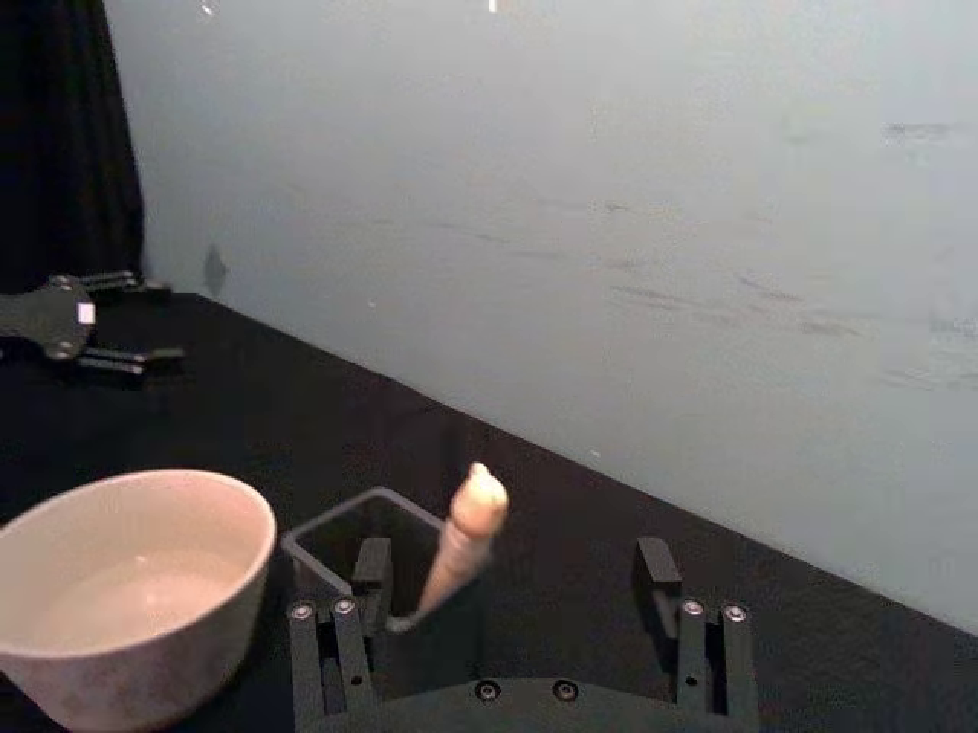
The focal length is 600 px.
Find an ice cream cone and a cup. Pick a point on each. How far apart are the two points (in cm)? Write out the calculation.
Ice cream cone: pixel (462, 535), depth: about 20.4 cm
Cup: pixel (231, 597), depth: about 26.2 cm
Difference across the image: about 11.3 cm
Depth difference = 26.2 - 20.4 = 5.8 cm
Distance = sqrt(difference across the image^2 + depth difference^2) = sqrt(11.3^2 + 5.8^2) = 12.7 cm
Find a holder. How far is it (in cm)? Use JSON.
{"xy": [329, 541], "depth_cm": 23.5}
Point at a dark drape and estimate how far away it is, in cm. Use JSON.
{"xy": [61, 138], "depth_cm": 86.5}
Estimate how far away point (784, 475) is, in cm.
42.4
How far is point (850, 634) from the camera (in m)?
0.357
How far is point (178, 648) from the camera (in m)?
0.250
